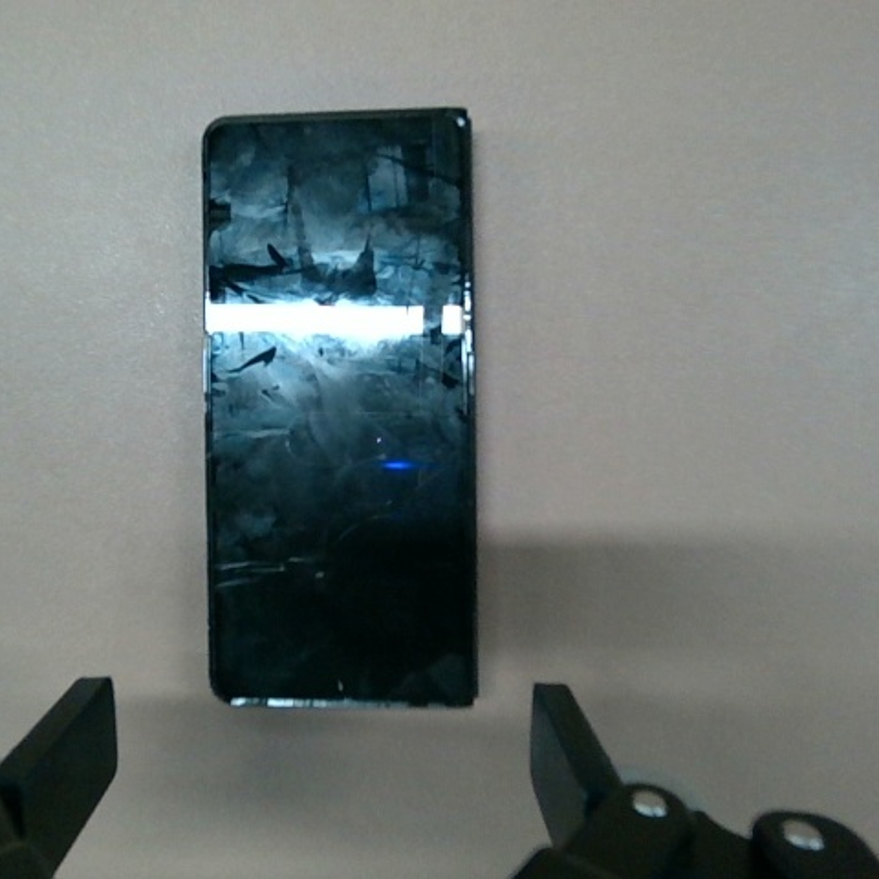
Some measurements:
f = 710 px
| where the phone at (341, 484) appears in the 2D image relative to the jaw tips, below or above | above |
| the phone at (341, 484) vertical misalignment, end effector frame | up 5 centimeters |
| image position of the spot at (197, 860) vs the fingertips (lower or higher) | lower |
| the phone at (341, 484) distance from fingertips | 5 centimeters |
